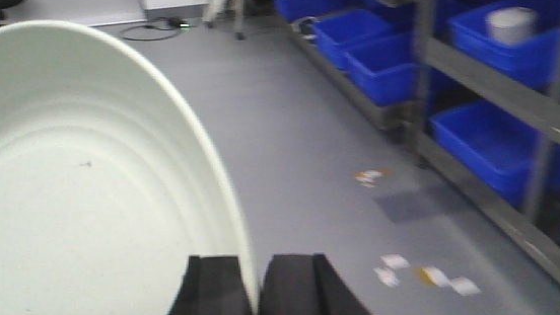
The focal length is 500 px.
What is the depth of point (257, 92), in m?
2.707
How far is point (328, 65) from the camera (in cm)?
250.8
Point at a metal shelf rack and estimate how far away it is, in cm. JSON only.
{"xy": [501, 91], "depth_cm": 152.2}
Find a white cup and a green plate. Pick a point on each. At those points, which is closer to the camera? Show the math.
White cup: at (511, 24), depth ≈ 153.1 cm
Green plate: at (56, 233), depth ≈ 18.3 cm
Depths: 18.3 < 153.1
Closer: green plate
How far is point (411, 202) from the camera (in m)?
1.823
